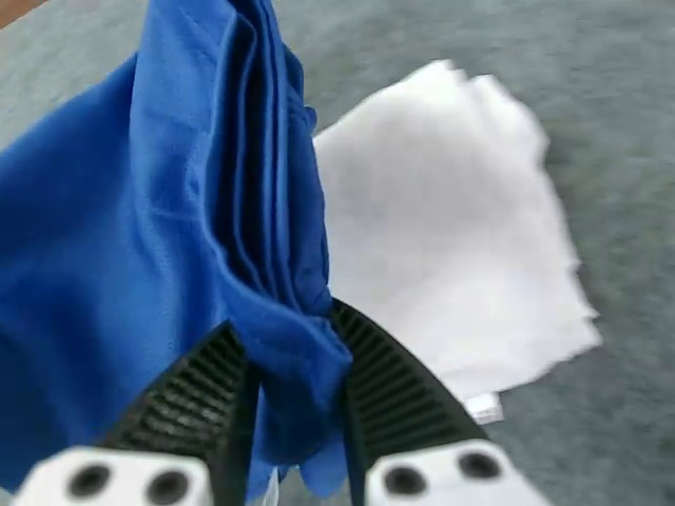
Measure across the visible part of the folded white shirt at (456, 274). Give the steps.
Actual span ≈ 14.8 cm
Edge pixels: (400, 80), (490, 391)
Apparent span = √((490 − 400)² + (391 − 80)²) = 324 px
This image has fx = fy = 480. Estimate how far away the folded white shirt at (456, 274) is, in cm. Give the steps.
Distance from the camera = focal length × actual span / apparent span = 480 × 14.8 / 324 = 21.9 cm
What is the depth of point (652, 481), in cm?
20.2
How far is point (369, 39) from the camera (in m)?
0.274
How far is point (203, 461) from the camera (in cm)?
7.9
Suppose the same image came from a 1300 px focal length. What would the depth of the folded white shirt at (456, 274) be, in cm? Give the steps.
Distance from the camera = focal length × actual span / apparent span = 1300 × 14.8 / 324 = 59.4 cm
